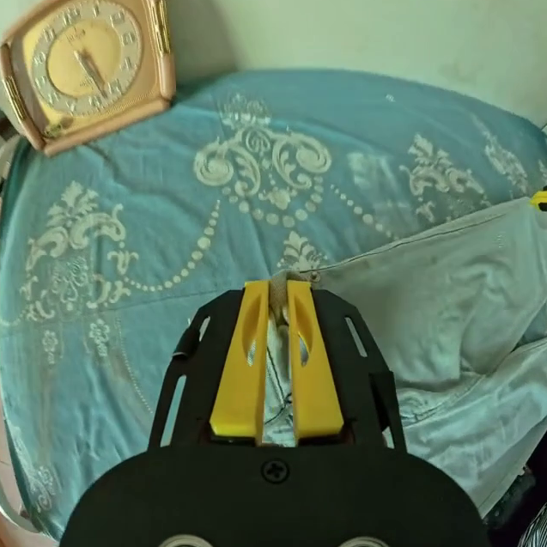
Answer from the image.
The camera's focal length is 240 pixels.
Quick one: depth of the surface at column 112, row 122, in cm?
39.7
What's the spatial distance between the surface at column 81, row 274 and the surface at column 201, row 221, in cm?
22.2
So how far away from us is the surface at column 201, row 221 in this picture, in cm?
35.8
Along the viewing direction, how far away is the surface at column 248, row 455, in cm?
4.7
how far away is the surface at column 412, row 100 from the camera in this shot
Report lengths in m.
0.494
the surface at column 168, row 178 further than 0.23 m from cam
yes
